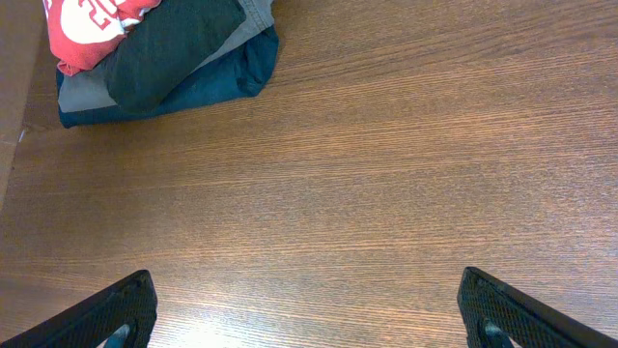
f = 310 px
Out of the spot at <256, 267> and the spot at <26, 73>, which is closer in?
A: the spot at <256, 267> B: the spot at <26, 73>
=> A
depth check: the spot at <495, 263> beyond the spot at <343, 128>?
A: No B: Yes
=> A
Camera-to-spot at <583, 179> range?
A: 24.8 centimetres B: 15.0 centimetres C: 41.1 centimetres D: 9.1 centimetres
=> A
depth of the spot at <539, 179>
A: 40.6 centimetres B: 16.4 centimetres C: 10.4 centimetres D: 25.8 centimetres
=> D
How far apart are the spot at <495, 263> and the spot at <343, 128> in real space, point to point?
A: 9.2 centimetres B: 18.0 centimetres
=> B
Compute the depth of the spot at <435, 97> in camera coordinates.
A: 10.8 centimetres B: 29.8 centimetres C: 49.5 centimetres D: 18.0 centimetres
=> B
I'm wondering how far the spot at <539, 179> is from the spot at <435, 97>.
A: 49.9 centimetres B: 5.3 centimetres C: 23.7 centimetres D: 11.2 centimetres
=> D
